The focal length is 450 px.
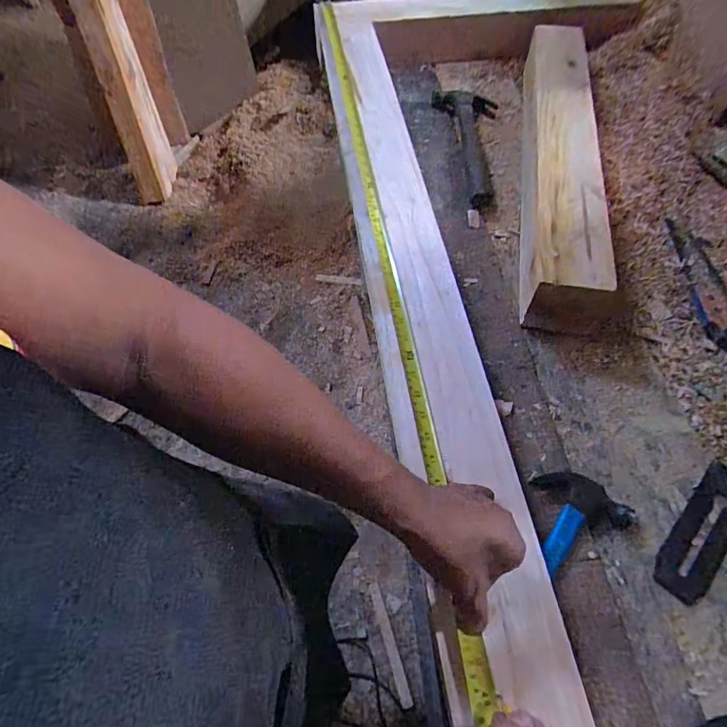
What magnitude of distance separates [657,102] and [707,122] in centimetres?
9.3

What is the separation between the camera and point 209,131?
6.859 ft

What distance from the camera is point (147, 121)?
1789mm

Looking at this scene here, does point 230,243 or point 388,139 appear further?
point 230,243

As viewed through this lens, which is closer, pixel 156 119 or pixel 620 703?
pixel 620 703

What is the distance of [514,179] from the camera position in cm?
78.7

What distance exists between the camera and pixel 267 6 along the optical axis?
208.4cm

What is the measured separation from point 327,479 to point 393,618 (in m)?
0.94

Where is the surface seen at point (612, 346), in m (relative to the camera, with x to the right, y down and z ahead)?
(0.341, -0.023, 0.615)

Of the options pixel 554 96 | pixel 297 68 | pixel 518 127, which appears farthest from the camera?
pixel 297 68

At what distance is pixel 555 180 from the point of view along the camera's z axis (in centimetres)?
64.1

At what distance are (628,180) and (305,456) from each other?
29.19 inches

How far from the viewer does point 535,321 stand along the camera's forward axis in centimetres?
62.7

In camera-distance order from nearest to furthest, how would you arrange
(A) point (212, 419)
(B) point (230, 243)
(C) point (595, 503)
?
(A) point (212, 419) → (C) point (595, 503) → (B) point (230, 243)

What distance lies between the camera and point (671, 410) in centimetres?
56.3

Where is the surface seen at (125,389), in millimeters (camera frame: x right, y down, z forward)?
(-152, 17, 287)

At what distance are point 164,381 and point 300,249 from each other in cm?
150.7

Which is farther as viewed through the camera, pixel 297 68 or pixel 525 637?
pixel 297 68

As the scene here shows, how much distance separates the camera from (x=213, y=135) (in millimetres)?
2061

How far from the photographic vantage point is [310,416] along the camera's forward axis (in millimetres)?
320

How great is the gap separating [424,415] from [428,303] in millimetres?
148

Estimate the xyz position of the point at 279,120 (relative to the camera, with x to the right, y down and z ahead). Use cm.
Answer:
(-35.8, -103.1, 190.8)

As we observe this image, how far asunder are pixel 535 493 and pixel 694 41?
93.6 cm
